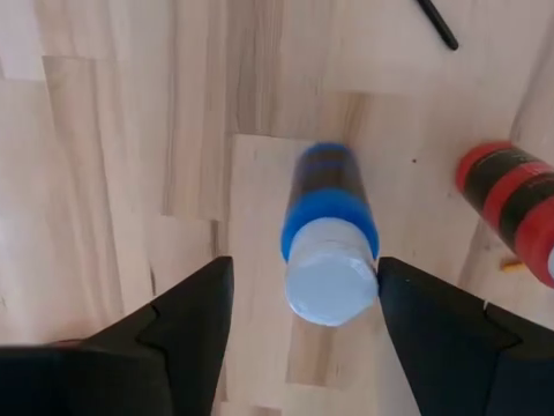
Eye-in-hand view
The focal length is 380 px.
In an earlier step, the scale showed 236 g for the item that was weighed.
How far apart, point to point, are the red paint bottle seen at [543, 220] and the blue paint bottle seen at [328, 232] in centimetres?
7.6
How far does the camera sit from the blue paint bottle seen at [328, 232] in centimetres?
10.9
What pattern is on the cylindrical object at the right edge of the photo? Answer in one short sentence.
It has alternating red and black bands.
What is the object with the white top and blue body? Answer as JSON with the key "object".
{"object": "bottle"}
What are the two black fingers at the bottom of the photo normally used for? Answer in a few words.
Gripping and picking up objects
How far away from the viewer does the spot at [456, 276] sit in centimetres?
21.6
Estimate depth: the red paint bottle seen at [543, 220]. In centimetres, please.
12.5
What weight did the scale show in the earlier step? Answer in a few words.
236 g
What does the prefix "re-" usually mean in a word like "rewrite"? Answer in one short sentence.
It usually means to do something again.
